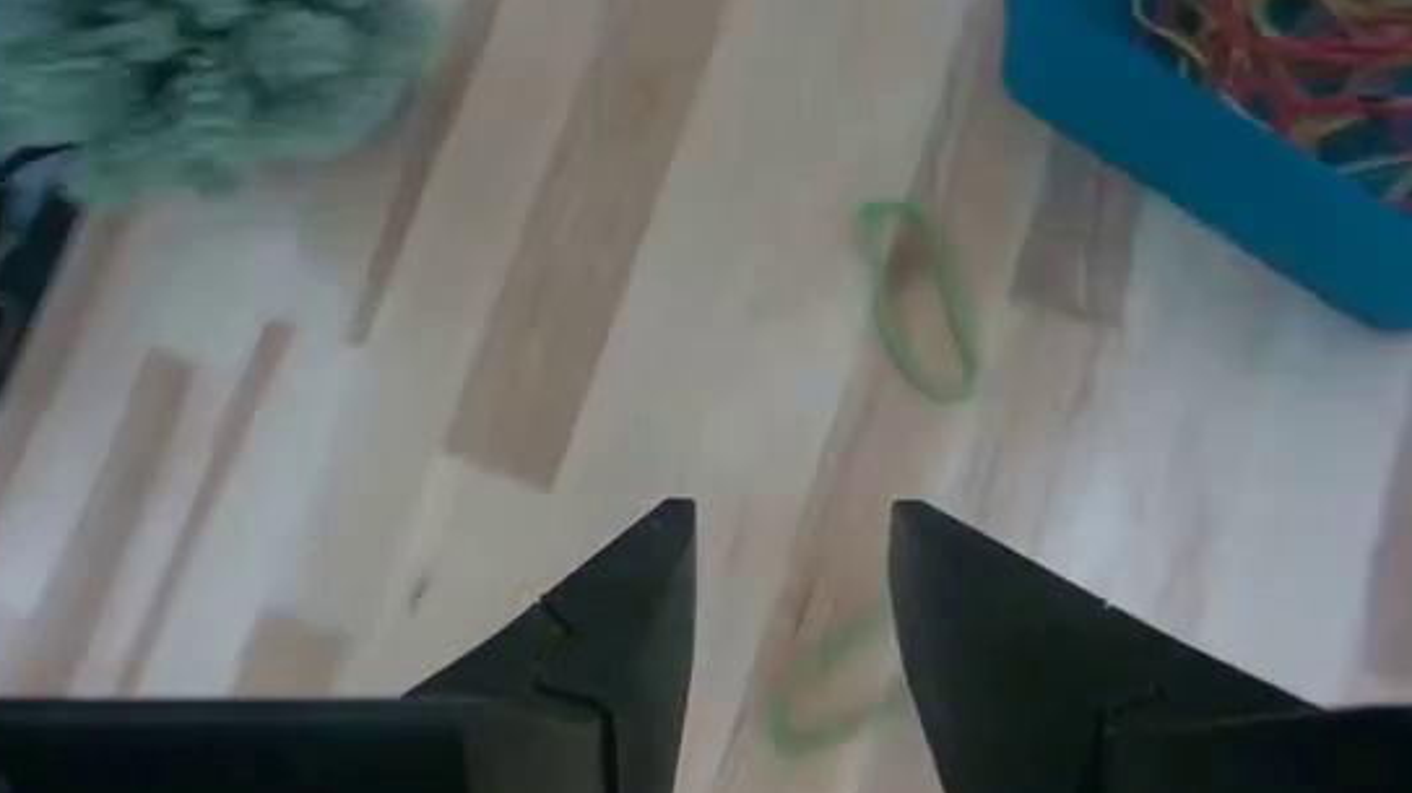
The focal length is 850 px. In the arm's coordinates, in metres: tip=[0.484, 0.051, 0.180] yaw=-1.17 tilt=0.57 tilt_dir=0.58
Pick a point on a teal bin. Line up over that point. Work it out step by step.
Teal bin: pixel (1369, 253)
Going straight down, the gripper lands at: (809, 547)
Error right in the picture ≈ 0.162 m
Error up in the picture ≈ 0.083 m
Picture right, in the arm's axes = (cos(yaw), sin(yaw)) = (cos(-1.17), sin(-1.17)) = (0.390, -0.921)
Picture up, in the arm's axes = (-sin(yaw), cos(yaw)) = (0.921, 0.390)
Move = error right × picture right + error up × picture up = 0.162 × (0.390, -0.921) + 0.083 × (0.921, 0.390) = (0.140, -0.117) m
Target = tip + move = (0.484, 0.051) + (0.140, -0.117) = (0.624, -0.066) m
Distance to move = √(0.140² + (-0.117)²) = 0.182 m
Lined up before moving (within 0.02 m)? 0.182 ≥ 0.02, so no
